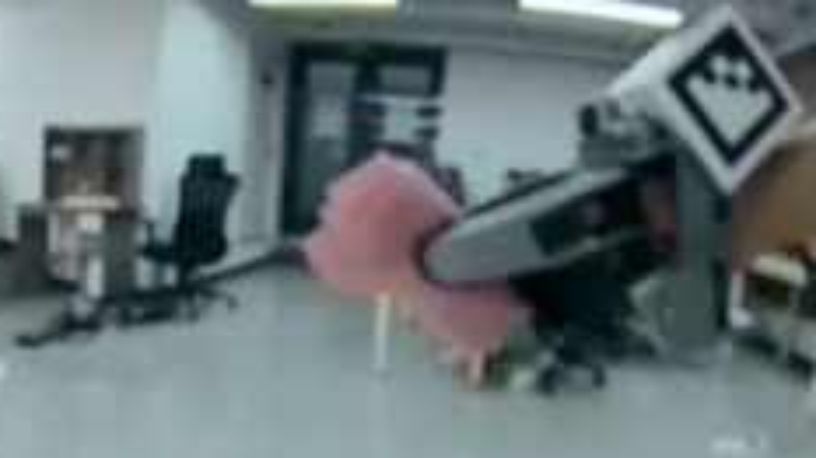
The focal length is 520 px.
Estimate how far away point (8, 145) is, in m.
3.365
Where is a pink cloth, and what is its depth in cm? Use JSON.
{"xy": [386, 208], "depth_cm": 24.6}
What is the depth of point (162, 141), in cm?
348.7
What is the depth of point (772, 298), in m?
3.610
